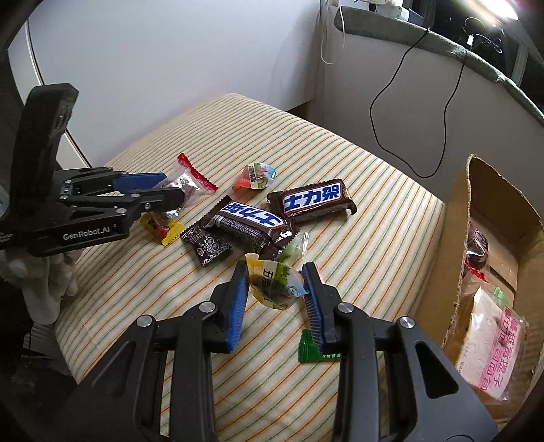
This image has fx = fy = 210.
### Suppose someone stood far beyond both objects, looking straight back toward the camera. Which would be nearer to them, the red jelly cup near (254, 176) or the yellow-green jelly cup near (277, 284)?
the red jelly cup

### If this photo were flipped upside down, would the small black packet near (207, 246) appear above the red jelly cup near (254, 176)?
yes

